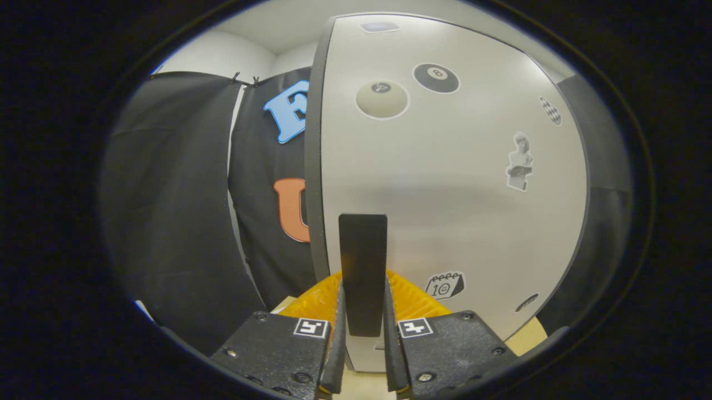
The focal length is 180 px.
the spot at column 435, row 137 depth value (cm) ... 13.9
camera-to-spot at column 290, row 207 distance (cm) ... 71.6
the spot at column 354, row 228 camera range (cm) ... 11.1
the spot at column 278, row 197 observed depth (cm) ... 72.0
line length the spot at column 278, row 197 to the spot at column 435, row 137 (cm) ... 72.0
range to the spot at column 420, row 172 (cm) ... 14.5
